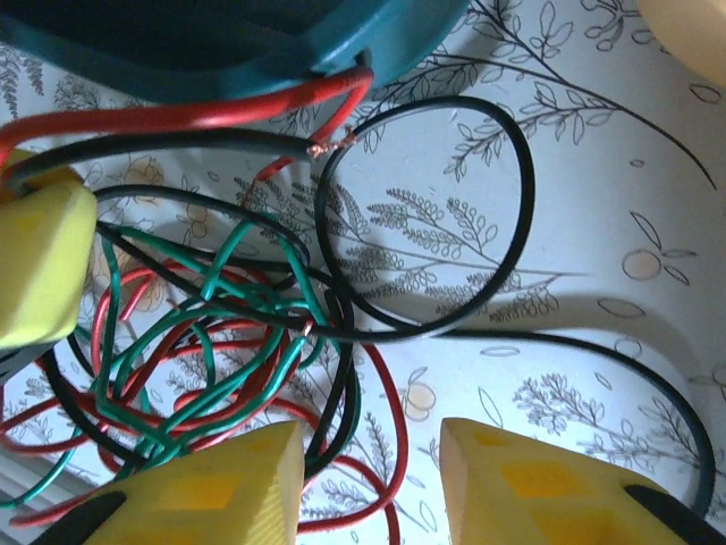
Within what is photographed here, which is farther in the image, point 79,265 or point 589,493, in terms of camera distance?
point 79,265

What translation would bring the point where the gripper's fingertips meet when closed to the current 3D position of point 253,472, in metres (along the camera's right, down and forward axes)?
(-0.019, -0.004, -0.024)

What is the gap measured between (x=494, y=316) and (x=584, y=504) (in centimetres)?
7.3

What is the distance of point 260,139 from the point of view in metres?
0.065

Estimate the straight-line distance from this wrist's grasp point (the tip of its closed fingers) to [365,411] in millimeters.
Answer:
58

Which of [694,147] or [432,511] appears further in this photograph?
[432,511]

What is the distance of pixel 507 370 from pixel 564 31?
0.300 feet

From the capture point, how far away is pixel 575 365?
0.123 meters

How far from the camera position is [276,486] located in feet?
0.228

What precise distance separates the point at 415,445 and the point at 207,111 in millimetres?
123

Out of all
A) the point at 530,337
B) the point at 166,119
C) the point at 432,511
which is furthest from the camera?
the point at 432,511

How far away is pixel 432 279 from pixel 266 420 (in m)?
0.085

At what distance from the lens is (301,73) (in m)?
0.065

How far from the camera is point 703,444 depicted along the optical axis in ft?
0.373

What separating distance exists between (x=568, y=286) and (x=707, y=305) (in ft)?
0.106

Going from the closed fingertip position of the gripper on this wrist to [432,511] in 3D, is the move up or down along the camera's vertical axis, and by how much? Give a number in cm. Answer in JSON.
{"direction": "down", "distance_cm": 4.5}

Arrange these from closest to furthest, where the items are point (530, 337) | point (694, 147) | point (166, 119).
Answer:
point (166, 119) → point (694, 147) → point (530, 337)

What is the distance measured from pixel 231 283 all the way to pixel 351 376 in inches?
1.78

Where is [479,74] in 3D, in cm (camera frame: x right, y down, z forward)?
(3.0, -5.2, 11.7)

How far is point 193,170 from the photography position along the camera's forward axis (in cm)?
15.5

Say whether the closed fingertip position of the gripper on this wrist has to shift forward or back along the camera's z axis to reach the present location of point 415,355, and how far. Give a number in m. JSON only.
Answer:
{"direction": "forward", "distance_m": 0.046}

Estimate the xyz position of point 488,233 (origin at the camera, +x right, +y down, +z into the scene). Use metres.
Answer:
(0.034, -0.011, 0.124)

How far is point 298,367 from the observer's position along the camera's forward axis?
0.153 meters

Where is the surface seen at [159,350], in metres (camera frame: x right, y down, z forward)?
(-0.073, 0.028, 0.156)

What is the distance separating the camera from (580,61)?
0.355 ft

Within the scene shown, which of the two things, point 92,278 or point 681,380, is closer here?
point 681,380

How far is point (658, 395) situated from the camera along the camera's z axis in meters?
0.117
